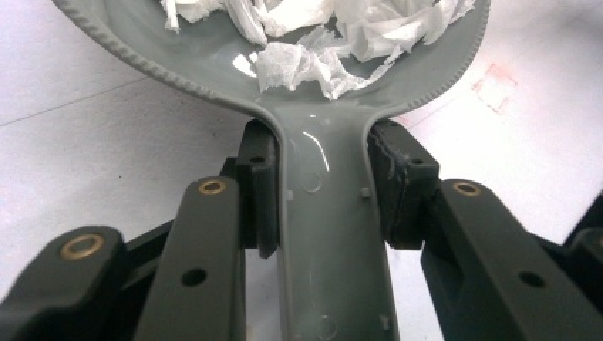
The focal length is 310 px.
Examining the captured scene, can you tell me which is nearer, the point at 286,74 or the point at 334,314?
the point at 334,314

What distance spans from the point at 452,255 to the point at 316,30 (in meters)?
0.095

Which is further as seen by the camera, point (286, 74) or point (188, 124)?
point (188, 124)

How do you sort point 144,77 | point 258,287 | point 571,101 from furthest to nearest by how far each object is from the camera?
point 571,101 > point 144,77 > point 258,287

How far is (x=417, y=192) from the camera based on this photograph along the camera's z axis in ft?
0.254

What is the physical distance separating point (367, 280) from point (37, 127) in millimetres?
144

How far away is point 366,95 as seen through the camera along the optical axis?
0.109 meters

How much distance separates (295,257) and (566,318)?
0.053 metres

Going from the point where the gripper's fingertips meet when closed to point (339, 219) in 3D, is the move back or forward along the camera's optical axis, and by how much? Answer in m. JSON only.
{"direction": "back", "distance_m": 0.024}

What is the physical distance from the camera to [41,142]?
126mm

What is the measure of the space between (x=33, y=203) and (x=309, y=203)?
110 mm

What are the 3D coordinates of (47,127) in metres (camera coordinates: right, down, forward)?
(-0.107, -0.018, 0.129)

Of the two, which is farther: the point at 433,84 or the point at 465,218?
the point at 433,84

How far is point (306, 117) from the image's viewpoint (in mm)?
94

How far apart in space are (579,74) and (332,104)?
0.925ft

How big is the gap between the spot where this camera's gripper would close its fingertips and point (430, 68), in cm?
5.5

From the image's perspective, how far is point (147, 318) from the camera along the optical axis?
0.142 ft

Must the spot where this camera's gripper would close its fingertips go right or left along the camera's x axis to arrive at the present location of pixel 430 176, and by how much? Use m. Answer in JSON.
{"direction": "right", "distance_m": 0.027}

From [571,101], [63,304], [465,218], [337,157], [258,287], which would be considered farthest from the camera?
[571,101]

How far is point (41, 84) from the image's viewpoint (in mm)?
135

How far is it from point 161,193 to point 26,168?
5.1cm

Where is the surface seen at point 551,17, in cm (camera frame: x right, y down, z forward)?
(23.2, -14.3, 28.6)

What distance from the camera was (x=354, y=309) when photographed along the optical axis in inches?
2.93

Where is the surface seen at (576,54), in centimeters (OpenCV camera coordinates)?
(24.4, -10.3, 27.2)

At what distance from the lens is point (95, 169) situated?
128 millimetres

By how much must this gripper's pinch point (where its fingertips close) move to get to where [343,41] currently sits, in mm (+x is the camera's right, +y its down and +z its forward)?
(11, -44, 9)

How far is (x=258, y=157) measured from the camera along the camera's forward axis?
0.080 meters
